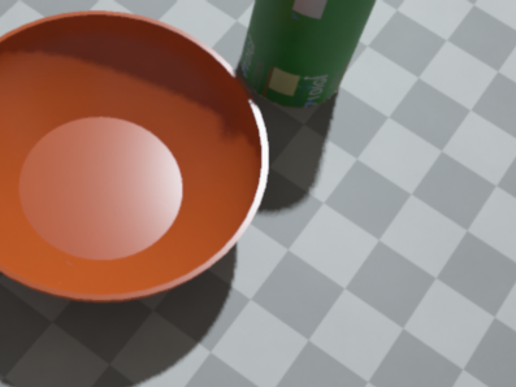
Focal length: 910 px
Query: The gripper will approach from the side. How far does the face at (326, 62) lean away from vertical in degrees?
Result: 0°
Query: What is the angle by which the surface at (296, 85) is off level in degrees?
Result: 90°
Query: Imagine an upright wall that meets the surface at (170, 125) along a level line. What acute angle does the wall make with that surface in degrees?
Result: 53°
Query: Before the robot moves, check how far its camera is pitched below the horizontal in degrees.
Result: 60°
